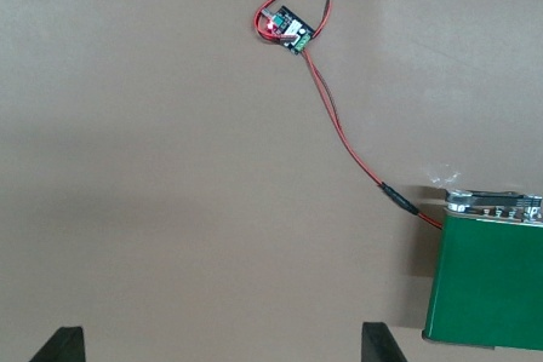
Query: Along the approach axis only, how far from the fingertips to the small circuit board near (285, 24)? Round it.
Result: around 40cm
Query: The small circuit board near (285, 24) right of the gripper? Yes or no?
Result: yes
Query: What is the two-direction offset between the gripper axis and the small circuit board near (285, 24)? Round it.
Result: right: 4cm, then up: 18cm
